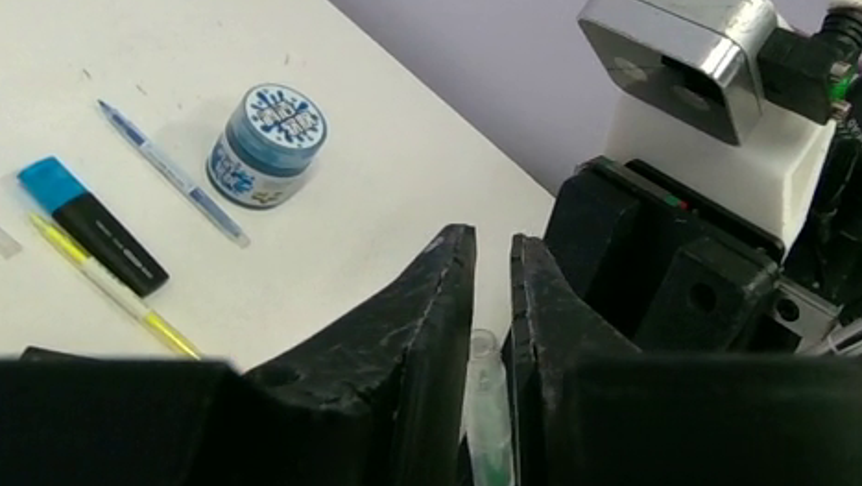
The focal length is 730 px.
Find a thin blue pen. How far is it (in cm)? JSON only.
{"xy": [122, 124], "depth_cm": 50.9}
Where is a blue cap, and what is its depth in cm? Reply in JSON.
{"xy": [48, 183], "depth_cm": 43.8}
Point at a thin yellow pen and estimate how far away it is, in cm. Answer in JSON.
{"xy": [52, 233], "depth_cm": 42.9}
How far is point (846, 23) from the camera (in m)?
0.163
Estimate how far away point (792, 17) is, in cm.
67.0
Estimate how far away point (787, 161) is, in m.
0.178
